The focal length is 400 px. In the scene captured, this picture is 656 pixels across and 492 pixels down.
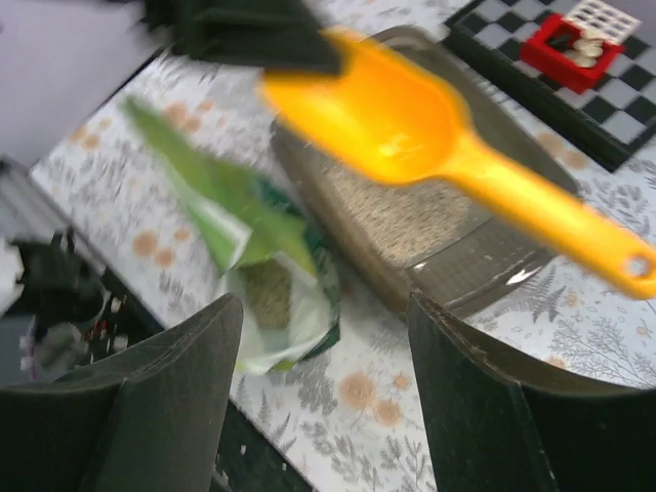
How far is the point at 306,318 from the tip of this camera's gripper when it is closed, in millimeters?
180

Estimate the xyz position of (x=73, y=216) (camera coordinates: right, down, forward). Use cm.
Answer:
(-38.6, -5.1, 60.3)

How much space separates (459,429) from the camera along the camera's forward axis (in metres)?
0.09

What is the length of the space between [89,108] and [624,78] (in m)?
0.81

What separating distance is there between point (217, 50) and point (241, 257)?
0.401 ft

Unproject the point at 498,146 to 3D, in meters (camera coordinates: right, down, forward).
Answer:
(0.218, -0.134, 0.513)

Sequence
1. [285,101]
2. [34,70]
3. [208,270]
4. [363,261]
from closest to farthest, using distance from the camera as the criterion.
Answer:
[285,101] < [363,261] < [208,270] < [34,70]

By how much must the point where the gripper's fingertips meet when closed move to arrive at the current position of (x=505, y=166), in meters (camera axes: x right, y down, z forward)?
(0.084, -0.058, 0.038)

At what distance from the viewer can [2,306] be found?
0.40 metres

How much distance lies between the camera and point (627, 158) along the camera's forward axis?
48.9cm

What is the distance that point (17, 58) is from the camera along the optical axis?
58.8 cm

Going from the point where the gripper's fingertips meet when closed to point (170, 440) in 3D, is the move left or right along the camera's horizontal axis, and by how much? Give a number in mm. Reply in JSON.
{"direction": "left", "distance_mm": 32}

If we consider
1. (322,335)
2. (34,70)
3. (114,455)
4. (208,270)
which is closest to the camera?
(114,455)

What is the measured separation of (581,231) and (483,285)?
0.810ft

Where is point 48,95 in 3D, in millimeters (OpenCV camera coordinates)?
(-456, -252, 649)

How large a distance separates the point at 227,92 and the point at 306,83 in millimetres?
473

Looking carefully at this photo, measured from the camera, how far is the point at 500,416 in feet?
0.23

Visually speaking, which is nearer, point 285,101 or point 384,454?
point 285,101

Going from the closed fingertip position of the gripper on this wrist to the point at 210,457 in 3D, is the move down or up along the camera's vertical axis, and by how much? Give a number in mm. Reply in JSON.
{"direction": "down", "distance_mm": 39}

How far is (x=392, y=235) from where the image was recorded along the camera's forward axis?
1.699ft

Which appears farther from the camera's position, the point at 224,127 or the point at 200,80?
the point at 200,80

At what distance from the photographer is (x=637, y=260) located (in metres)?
0.18

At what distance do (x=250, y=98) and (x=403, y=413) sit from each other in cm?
50.5

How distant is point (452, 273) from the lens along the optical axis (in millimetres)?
422

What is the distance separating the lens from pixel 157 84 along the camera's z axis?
67.0 cm

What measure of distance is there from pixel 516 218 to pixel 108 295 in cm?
53.1
